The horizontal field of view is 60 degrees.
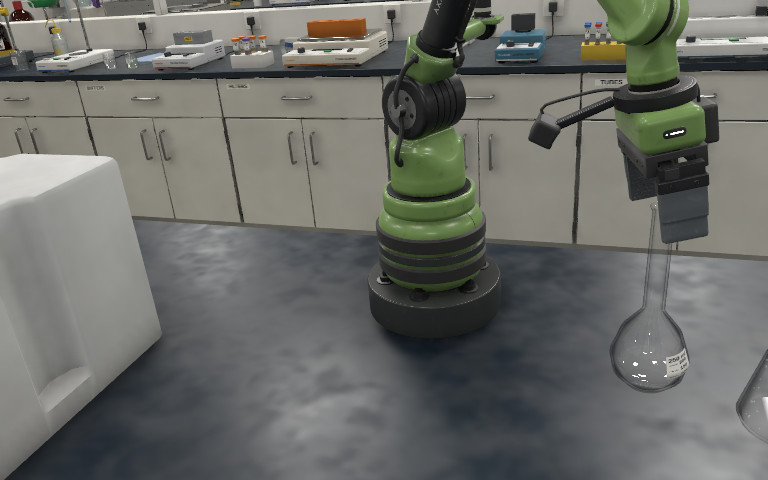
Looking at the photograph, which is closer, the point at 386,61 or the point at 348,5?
the point at 386,61

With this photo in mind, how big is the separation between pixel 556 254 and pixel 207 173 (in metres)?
2.283

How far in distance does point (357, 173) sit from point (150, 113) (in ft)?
3.285

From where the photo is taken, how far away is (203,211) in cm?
309.9

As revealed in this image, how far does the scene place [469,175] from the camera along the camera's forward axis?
260.1cm

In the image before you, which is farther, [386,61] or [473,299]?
[386,61]

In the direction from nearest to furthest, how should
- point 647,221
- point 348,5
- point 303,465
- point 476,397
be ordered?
point 303,465 < point 476,397 < point 647,221 < point 348,5

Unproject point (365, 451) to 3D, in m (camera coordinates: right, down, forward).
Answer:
(-0.018, 0.210, 0.654)

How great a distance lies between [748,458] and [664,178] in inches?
10.83

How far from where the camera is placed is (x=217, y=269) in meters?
1.052

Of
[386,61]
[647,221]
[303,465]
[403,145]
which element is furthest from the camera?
[386,61]

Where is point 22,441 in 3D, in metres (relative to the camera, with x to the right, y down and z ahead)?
(-0.371, 0.207, 0.678)

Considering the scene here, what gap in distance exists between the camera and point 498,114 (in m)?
2.461

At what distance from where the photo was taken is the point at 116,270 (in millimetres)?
792

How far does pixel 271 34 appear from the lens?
3.291 m

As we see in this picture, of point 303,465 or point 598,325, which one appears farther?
point 598,325

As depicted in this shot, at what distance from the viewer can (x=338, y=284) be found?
0.974 m

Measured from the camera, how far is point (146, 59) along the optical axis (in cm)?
322.1

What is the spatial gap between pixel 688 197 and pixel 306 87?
2.250 m

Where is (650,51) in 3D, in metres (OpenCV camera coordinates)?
(0.226, -0.160, 0.559)

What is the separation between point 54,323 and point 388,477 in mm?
406

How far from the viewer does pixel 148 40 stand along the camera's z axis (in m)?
3.529

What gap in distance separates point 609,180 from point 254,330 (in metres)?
1.885
